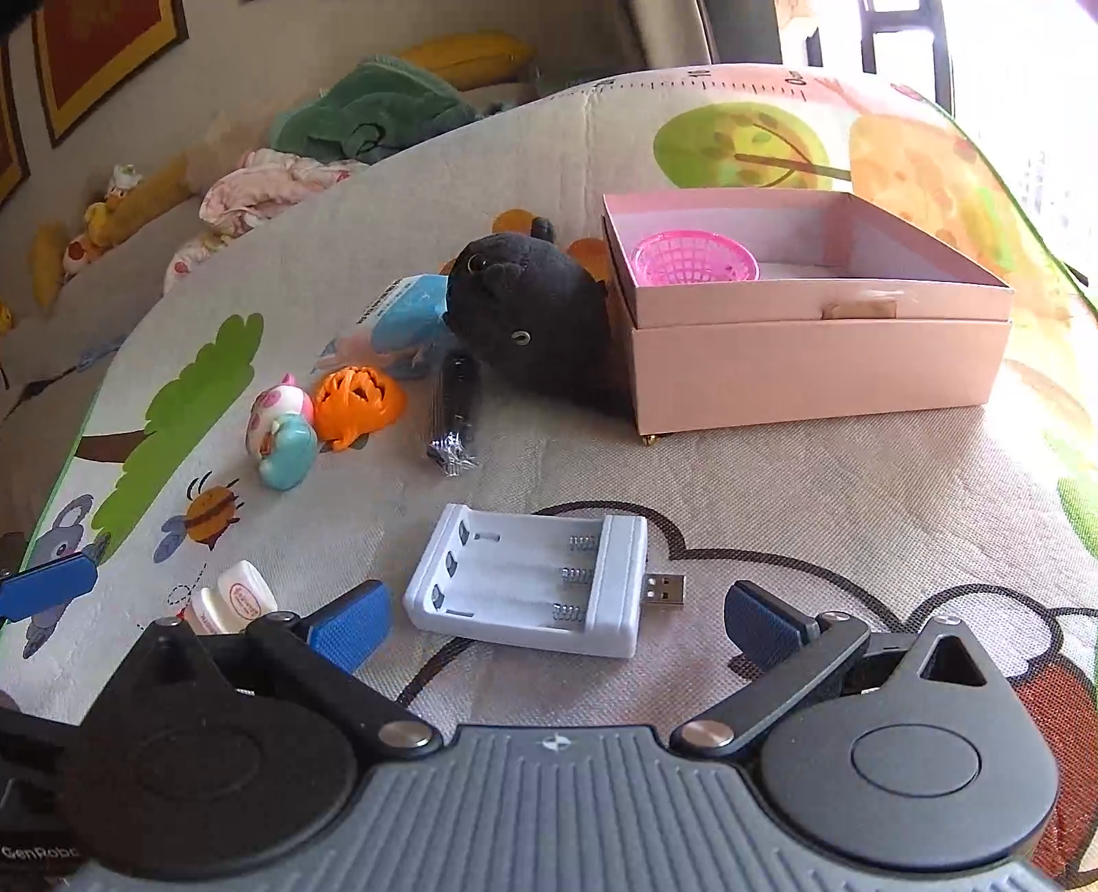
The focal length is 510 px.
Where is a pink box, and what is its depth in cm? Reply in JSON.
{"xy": [718, 354], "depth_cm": 19.5}
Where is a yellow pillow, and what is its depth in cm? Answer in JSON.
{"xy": [486, 57], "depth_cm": 77.8}
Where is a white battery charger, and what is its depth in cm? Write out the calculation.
Position in the image: (523, 580)
Opposite edges: (417, 566), (681, 592)
Size in pixels = √((681 − 417)² + (592 − 566)²) = 265 px
True size ≈ 9.1 cm
Distance = focal length × true size / size in pixels = 510 × 9.1 / 265 = 17.5 cm
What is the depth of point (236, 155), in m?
0.799
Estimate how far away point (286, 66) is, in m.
0.858
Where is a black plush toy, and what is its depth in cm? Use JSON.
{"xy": [523, 308], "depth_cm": 22.4}
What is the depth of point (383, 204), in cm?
40.6
